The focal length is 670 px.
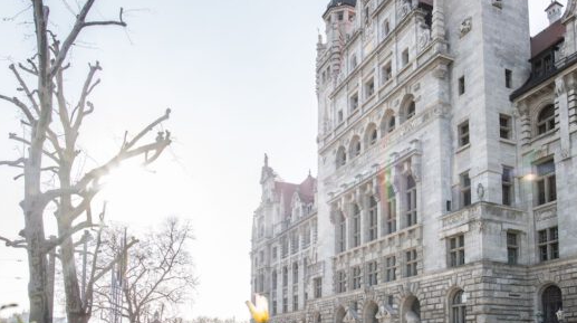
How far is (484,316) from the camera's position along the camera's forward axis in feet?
111

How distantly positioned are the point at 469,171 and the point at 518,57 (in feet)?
24.9

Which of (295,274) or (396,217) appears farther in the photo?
(295,274)

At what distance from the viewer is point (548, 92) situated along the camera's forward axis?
3633 centimetres

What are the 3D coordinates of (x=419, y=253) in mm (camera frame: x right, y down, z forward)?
(7905, 5540, 40178)

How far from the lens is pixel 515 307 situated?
114 feet

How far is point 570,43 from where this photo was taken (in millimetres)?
35654

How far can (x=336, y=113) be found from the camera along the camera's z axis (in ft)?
180

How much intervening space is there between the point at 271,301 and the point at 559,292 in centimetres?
4354

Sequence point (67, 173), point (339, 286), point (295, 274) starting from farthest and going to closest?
1. point (295, 274)
2. point (339, 286)
3. point (67, 173)

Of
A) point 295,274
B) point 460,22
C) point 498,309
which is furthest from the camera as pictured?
point 295,274

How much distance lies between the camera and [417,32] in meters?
42.6

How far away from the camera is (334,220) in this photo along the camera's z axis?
173 feet

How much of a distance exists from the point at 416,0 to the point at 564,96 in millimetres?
12543

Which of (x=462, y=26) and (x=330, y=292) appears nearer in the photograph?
(x=462, y=26)

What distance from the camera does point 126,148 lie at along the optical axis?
11155mm

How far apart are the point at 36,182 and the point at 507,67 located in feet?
110

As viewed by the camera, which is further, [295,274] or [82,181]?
[295,274]

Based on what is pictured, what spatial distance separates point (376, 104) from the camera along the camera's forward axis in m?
46.8

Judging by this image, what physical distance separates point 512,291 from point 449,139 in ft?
32.1

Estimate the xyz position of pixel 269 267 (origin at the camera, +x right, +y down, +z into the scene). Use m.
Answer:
(-2.17, 12.17, 76.10)

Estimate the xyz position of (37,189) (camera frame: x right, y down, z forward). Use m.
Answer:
(-3.72, 0.41, 9.84)

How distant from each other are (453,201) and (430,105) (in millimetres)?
6104
